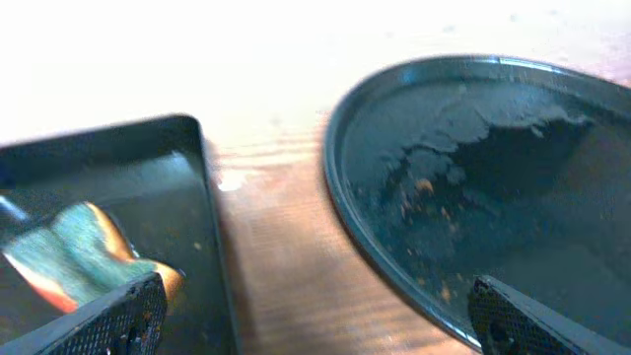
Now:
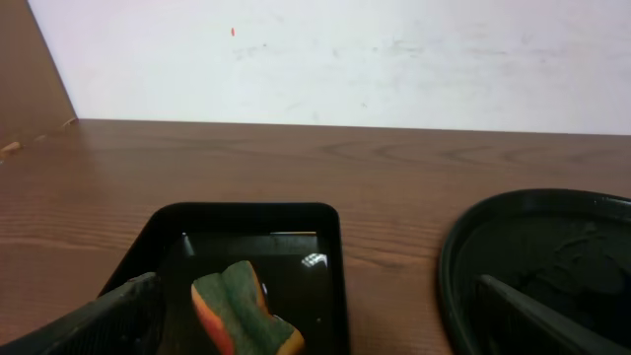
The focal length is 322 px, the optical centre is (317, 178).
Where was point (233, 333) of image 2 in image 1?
[73, 293]
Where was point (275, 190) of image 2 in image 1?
[128, 116]
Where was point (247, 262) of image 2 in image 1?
[87, 204]
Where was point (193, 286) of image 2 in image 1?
[7, 254]
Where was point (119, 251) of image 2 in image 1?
out of view
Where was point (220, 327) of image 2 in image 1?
[57, 290]
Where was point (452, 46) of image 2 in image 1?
out of view
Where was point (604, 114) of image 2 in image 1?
out of view
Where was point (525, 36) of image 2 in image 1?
out of view
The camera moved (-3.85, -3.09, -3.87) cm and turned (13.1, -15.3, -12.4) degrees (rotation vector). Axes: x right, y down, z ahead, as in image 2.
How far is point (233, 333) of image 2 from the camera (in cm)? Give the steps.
In image 1: (73, 293)
Lens distortion: small
Corrected for the turn = (73, 293) rotated by (-13.1, 15.3, 12.4) degrees = (150, 313)
Disparity in x = 150 - 233 = -83 px
Pixels from centre = 150 - 317 = -167 px
Depth = (focal length * move right - pixels from centre * move ahead) / disparity = (322 * (-3.85) - (-167) * (-3.87)) / (-83) = (-1239.7 - 646.29) / (-83) = -1885.99 / (-83) = 22.7 cm
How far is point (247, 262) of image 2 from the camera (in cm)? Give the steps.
In image 1: (87, 204)
Lens distortion: small
Corrected for the turn = (87, 204) rotated by (-13.1, 15.3, 12.4) degrees = (186, 235)
Disparity in x = 186 - 247 = -61 px
Pixels from centre = 186 - 317 = -131 px
Depth = (focal length * move right - pixels from centre * move ahead) / disparity = (322 * (-3.85) - (-131) * (-3.87)) / (-61) = (-1239.7 - 506.97) / (-61) = -1746.67 / (-61) = 28.6 cm
